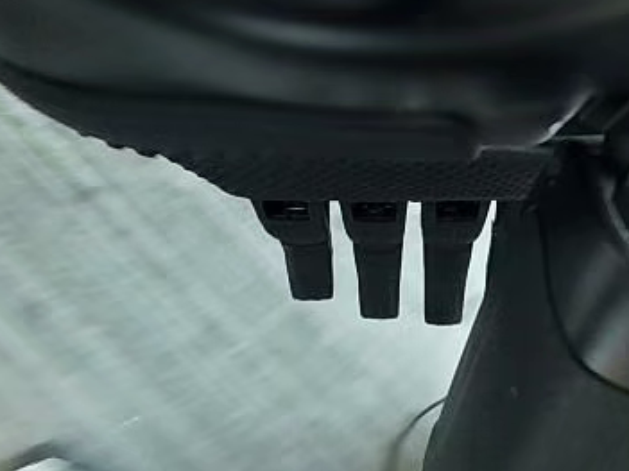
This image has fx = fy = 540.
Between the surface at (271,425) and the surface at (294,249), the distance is 46 centimeters.
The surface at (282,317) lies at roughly 59 centimeters from the camera.
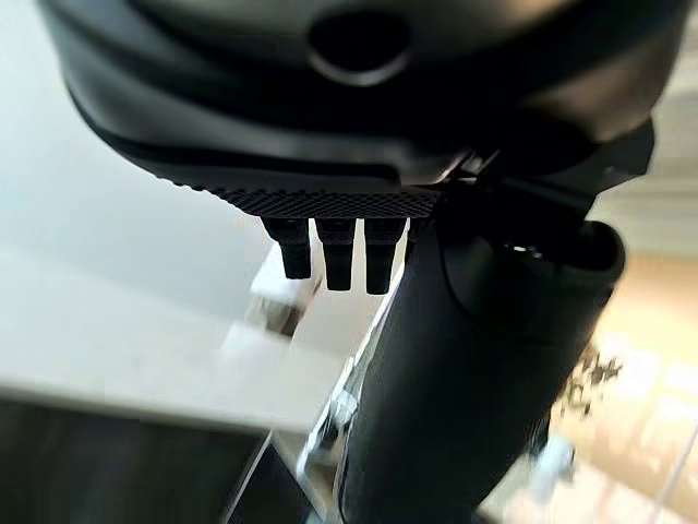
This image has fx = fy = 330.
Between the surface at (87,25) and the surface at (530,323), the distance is 8 centimeters.
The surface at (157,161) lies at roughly 6 centimeters from the camera.
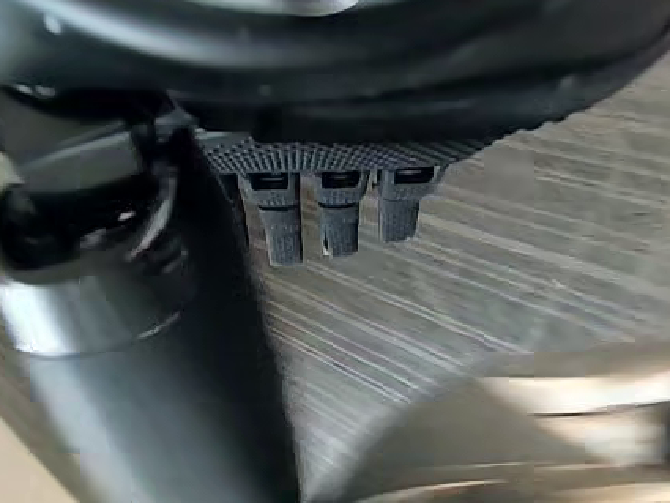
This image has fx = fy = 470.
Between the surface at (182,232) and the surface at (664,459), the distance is 18 centimeters.
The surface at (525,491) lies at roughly 9 centimeters from the camera.
